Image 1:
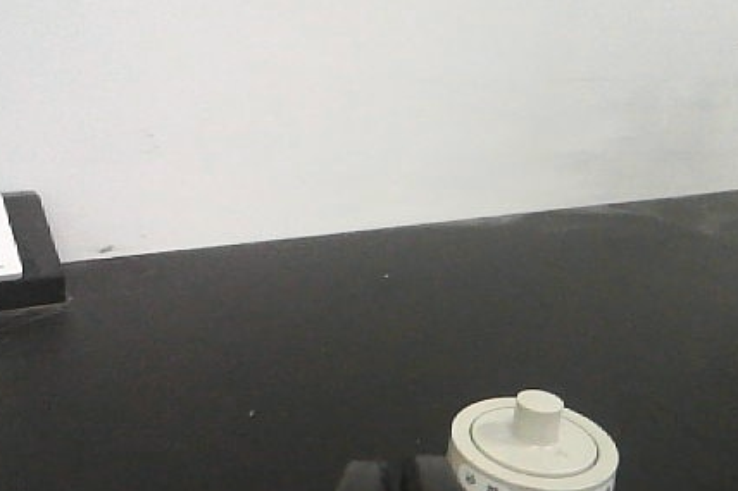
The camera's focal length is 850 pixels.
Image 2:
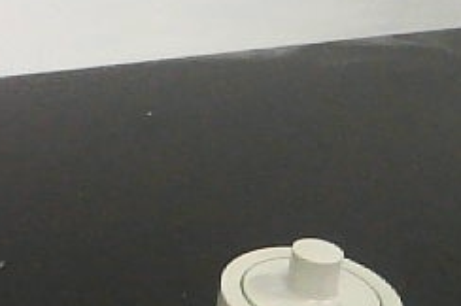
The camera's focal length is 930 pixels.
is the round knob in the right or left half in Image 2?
right

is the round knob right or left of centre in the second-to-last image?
right

